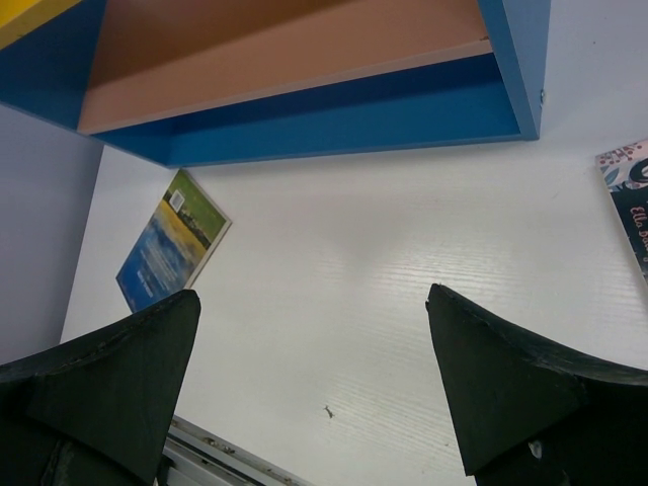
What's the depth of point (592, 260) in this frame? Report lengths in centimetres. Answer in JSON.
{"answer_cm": 29.2}

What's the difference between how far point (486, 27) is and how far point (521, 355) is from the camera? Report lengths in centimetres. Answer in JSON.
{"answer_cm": 13.1}

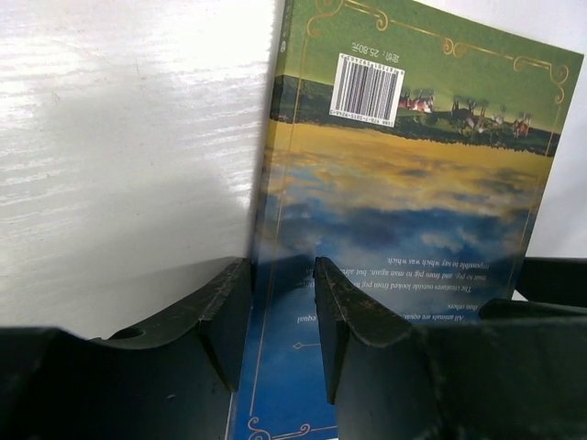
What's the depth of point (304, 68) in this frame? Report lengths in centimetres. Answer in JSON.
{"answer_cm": 12.5}

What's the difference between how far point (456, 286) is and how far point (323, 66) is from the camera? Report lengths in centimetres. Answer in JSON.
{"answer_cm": 4.7}

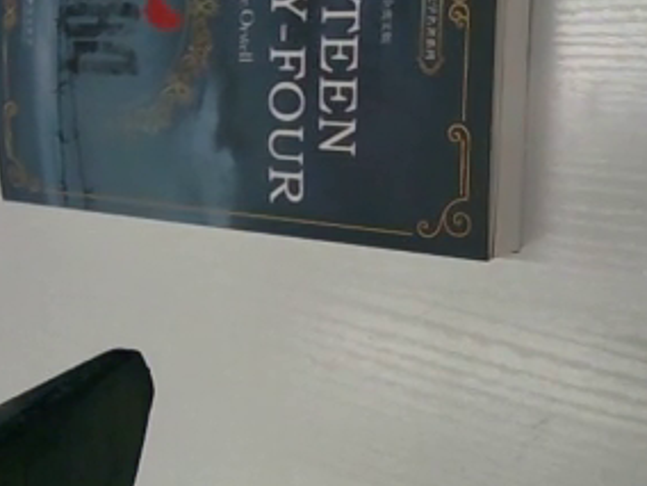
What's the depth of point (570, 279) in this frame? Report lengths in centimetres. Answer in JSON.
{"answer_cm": 25.7}

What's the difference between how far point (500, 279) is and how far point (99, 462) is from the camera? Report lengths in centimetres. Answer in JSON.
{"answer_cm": 13.9}

